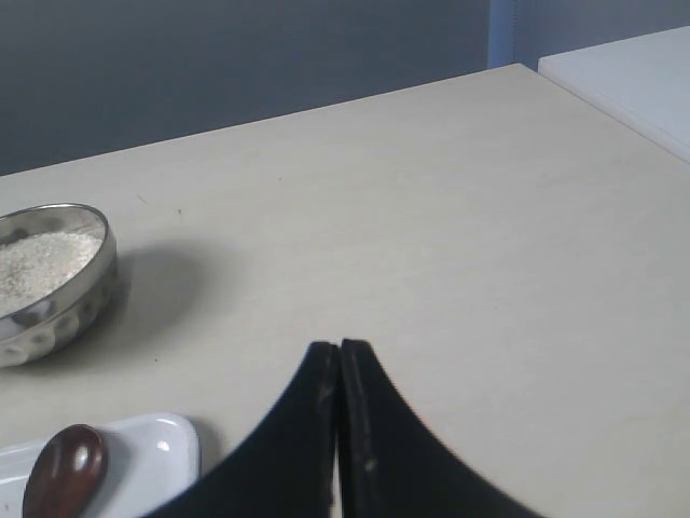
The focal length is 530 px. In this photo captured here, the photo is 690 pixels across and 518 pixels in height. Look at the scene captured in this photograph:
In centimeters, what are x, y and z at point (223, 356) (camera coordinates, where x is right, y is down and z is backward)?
(-8.0, 8.0, -35.5)

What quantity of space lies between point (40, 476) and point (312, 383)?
25.9 centimetres

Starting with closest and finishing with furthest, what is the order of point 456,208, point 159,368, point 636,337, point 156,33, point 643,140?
point 636,337, point 159,368, point 456,208, point 643,140, point 156,33

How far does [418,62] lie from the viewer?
2.916 feet

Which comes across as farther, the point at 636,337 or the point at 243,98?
the point at 243,98

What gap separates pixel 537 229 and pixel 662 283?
93 millimetres

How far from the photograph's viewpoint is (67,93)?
754 mm

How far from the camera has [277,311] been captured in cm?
38.3

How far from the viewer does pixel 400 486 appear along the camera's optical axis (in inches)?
2.58

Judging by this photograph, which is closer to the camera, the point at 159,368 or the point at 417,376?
the point at 417,376

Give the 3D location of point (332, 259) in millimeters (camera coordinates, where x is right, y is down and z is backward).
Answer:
(-9, 18, -421)

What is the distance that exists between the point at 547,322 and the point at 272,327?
182mm

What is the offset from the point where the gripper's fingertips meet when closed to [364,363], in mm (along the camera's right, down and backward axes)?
(5, -7, 17)

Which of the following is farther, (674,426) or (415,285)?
(415,285)

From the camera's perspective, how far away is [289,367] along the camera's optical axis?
0.340m

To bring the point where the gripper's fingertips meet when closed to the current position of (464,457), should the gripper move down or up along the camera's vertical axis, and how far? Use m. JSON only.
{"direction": "down", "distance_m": 0.082}

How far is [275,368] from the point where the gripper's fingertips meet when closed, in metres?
0.231

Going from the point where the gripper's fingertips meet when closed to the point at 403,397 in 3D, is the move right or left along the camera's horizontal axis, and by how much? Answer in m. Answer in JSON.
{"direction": "right", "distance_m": 0.036}

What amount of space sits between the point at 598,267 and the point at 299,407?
0.340 m

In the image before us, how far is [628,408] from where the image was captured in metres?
0.285

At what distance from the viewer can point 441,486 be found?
0.066 m

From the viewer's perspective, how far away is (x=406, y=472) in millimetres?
69

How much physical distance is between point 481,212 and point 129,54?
0.564 m

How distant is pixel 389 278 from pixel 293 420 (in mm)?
313

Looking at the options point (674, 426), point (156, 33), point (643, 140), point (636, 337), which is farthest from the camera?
point (156, 33)

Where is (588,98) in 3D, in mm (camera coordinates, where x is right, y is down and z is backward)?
(263, -149, -576)

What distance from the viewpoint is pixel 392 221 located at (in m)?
0.449
